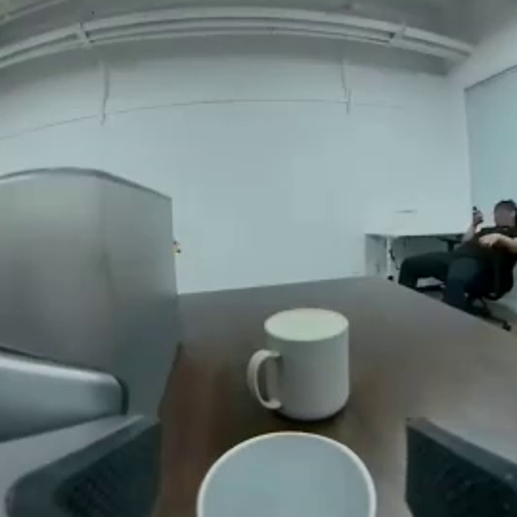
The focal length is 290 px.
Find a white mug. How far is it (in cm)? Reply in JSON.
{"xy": [303, 360], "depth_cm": 25.5}
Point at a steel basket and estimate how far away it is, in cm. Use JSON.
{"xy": [37, 267], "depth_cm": 15.0}
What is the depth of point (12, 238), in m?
0.140
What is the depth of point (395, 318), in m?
0.533
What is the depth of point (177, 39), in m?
2.353
